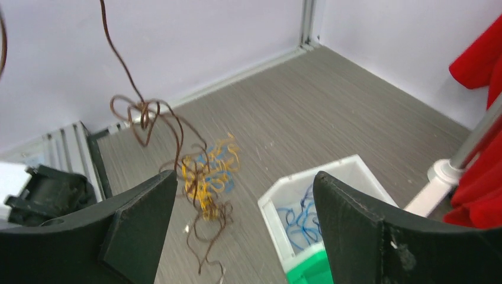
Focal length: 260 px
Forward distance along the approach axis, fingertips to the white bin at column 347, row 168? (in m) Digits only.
0.161
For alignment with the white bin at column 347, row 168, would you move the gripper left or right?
right
